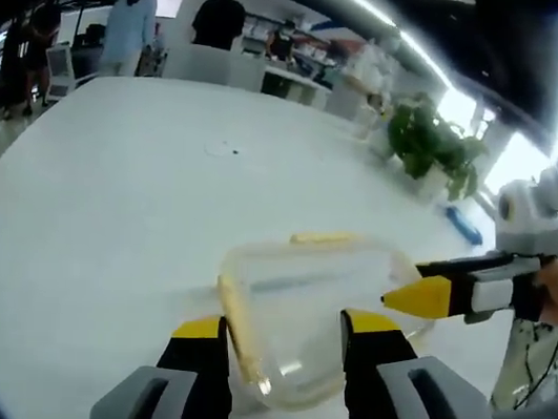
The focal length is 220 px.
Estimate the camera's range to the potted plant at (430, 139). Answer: The camera is 50.1 cm from the potted plant at (430, 139).
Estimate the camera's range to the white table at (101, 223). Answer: The camera is 18.0 cm from the white table at (101, 223).
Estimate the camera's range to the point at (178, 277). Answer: The camera is 17.7 cm from the point at (178, 277).
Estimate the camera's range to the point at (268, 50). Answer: The camera is 334.3 cm from the point at (268, 50).
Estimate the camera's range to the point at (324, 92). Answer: The camera is 273.4 cm from the point at (324, 92).
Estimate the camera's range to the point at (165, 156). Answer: The camera is 30.4 cm from the point at (165, 156).
